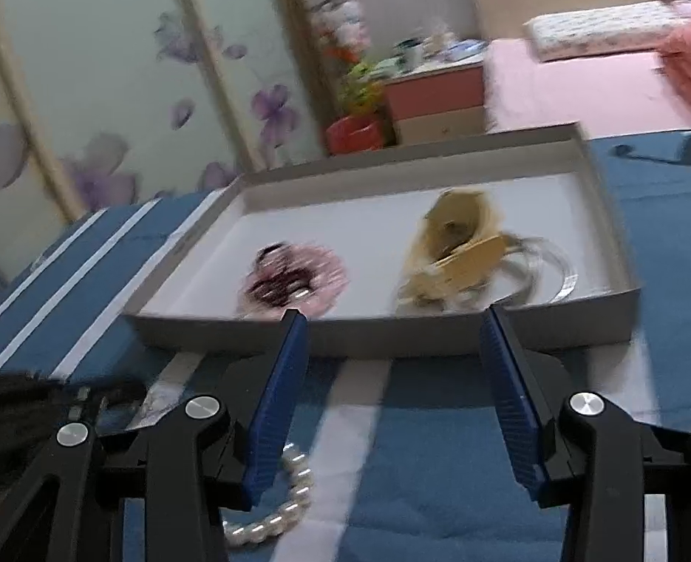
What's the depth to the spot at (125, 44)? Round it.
112 cm
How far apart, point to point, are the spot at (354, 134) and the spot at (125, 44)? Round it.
109 cm
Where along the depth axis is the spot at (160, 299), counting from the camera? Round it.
34 cm
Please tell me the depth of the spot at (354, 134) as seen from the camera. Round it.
193 cm
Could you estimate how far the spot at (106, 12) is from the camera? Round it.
102 cm
